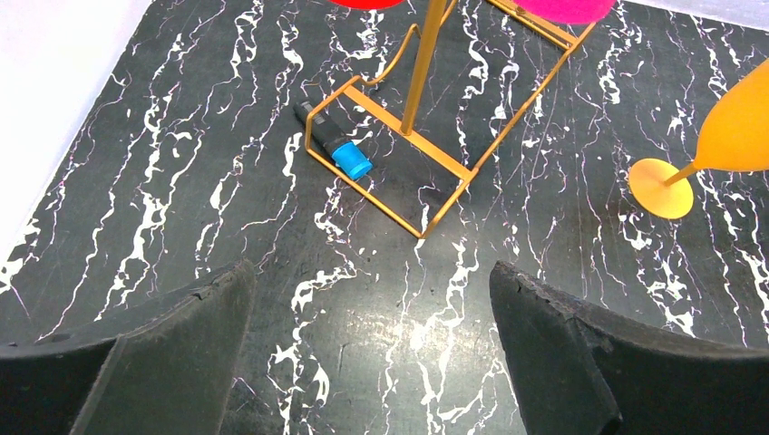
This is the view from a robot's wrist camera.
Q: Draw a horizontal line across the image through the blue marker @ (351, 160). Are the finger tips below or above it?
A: The finger tips appear below the blue marker @ (351, 160) in the image.
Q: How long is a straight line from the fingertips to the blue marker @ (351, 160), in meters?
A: Looks like 0.245 meters.
